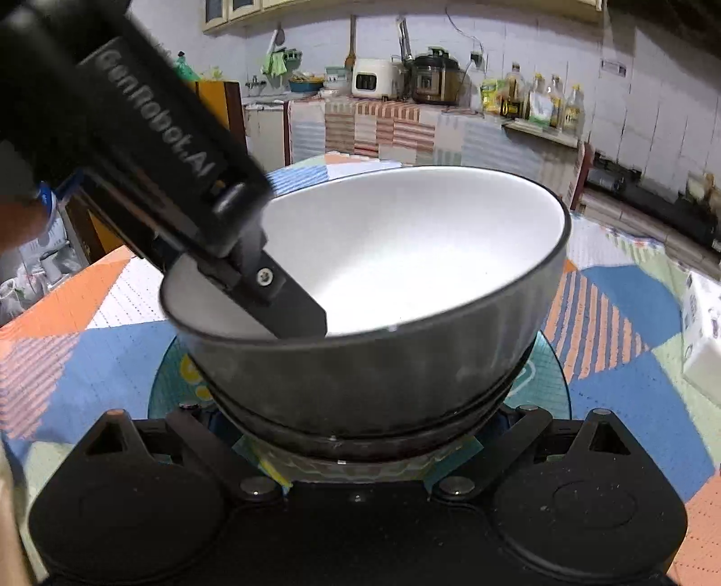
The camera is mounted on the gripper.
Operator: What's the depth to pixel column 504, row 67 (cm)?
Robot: 112.3 centimetres.
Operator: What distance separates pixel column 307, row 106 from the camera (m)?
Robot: 1.389 metres.
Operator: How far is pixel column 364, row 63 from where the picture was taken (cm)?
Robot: 127.1 centimetres.
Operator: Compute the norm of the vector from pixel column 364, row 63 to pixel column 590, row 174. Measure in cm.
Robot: 111.3 centimetres.
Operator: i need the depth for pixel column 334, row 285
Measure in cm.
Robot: 13.6 centimetres.
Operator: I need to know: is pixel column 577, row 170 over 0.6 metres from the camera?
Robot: Yes.
